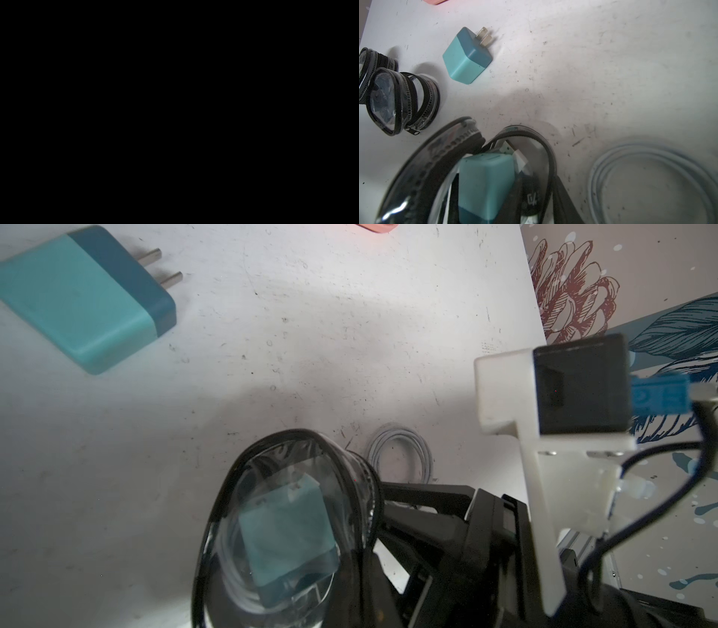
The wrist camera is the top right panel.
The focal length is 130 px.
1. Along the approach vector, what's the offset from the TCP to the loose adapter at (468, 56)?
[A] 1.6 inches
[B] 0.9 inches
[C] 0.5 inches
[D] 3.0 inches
D
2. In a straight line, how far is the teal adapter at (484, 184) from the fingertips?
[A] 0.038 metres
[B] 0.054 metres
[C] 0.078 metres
A
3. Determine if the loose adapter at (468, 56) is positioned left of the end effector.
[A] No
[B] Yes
B
